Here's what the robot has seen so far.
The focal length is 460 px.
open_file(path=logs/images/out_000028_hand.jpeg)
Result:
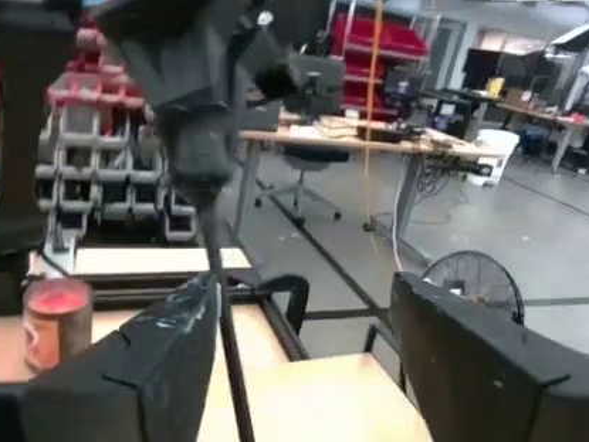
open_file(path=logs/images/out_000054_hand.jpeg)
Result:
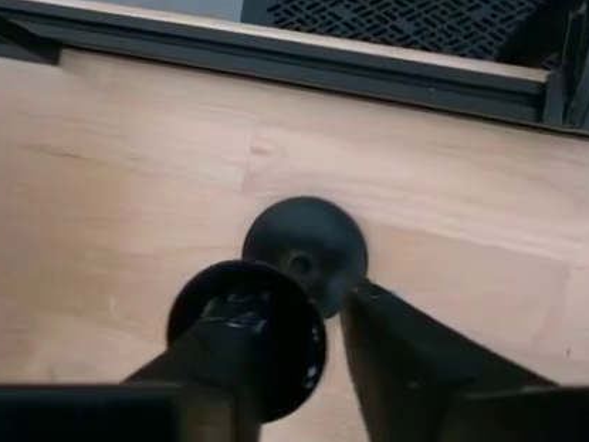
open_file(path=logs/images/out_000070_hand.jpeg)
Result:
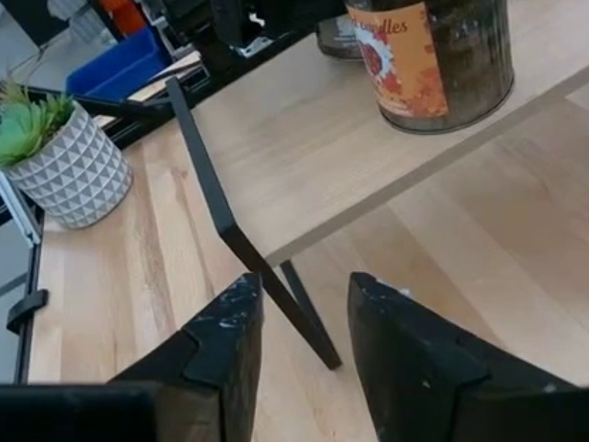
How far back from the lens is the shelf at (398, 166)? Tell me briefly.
It's roughly 26 centimeters from the lens.
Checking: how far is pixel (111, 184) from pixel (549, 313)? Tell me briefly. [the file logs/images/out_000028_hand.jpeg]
Just about 257 centimeters.
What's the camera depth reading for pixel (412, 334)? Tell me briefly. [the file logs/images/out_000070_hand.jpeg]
Maybe 7 centimeters.
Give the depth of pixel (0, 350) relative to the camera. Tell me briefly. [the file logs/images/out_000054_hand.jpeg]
Close to 26 centimeters.
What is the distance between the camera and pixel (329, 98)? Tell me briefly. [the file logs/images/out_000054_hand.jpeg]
About 25 centimeters from the camera.
